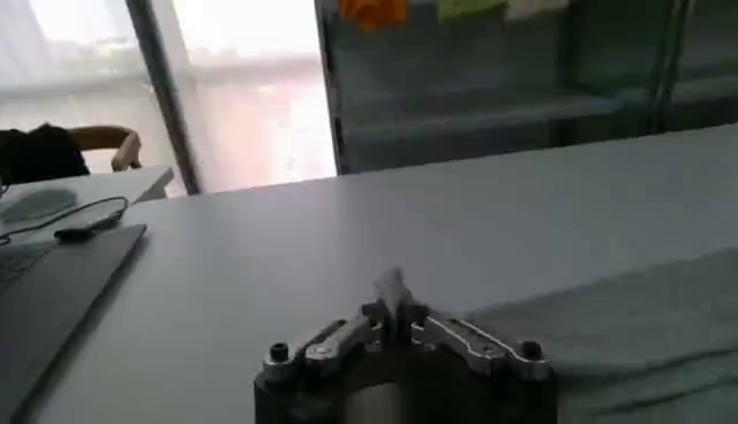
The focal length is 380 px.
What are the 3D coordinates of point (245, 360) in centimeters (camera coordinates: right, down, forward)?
(-9.6, 10.9, 28.9)

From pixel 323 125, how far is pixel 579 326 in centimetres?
151.6

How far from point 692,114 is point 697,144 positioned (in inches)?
53.59

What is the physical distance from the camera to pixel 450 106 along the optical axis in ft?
4.256

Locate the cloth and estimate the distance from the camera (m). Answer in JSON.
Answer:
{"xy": [629, 334], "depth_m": 0.270}

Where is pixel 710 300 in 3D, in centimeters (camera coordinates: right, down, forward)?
(26.7, 6.6, 29.6)

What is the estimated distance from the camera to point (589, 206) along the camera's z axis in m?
0.454

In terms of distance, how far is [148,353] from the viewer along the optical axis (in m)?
0.306

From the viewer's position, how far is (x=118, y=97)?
1.591m

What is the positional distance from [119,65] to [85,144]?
35.2cm

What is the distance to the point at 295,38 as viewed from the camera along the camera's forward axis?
1526mm

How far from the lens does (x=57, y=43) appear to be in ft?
4.873

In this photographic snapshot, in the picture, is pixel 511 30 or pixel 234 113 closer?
pixel 511 30

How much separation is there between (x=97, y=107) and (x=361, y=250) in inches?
67.85

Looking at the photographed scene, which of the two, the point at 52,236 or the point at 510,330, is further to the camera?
the point at 52,236

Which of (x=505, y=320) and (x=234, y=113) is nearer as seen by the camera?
(x=505, y=320)

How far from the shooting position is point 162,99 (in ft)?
5.175

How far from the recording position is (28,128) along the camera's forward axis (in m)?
1.602
